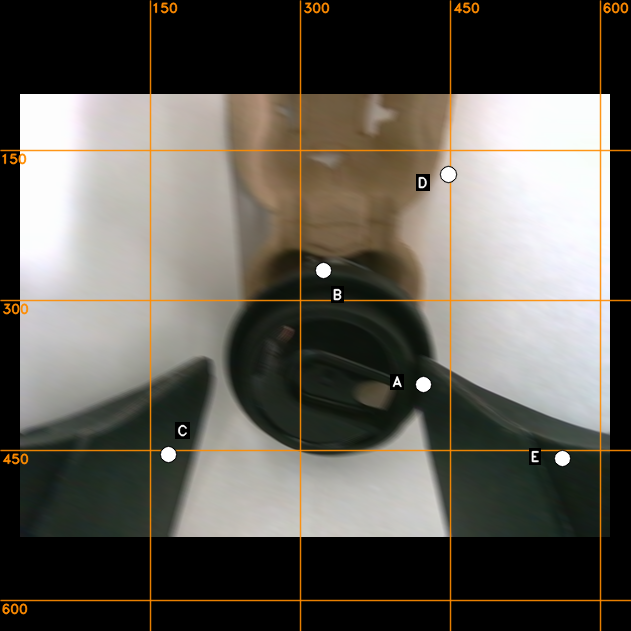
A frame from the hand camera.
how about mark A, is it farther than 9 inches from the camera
no

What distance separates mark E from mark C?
Approximately 3.9 inches.

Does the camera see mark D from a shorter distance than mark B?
no

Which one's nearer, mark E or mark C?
Mark E is closer.

